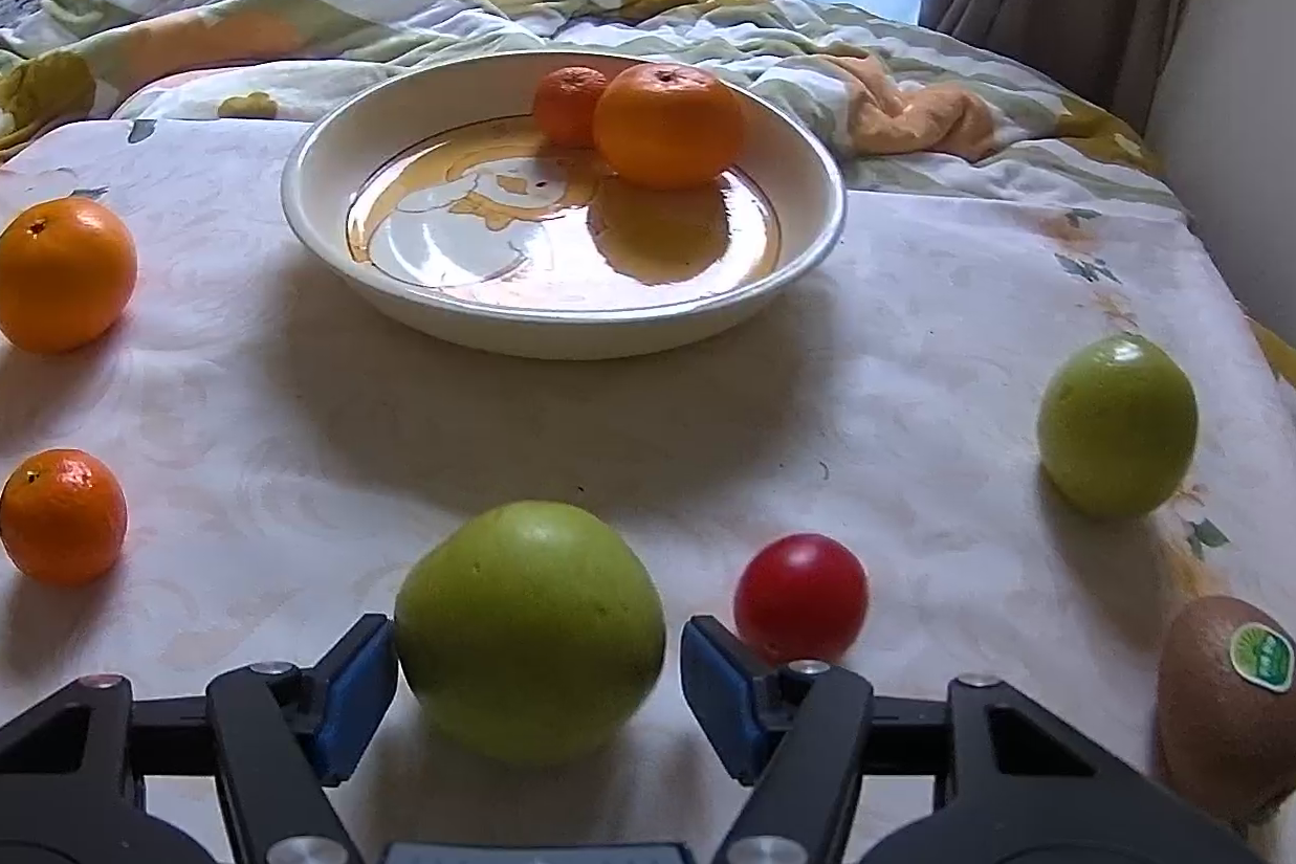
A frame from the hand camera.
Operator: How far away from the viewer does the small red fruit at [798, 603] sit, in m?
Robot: 0.159 m, roughly.
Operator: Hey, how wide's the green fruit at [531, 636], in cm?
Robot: Something like 4.4 cm.
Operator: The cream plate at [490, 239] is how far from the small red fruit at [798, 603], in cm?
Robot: It comes to 17.0 cm.
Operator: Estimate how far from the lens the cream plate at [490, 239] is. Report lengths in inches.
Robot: About 10.6 in from the camera.
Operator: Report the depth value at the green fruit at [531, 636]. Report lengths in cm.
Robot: That's 11.5 cm.
